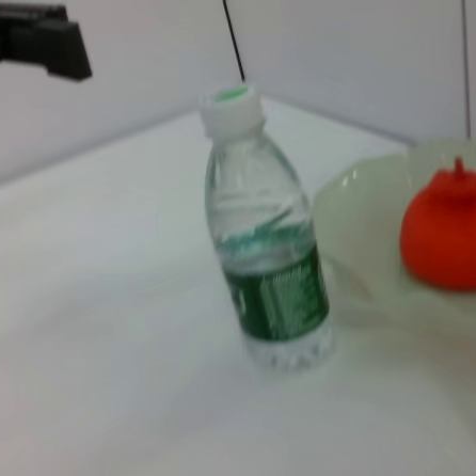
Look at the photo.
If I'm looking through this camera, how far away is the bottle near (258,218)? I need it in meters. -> 0.349
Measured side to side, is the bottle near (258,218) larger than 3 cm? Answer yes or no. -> Yes
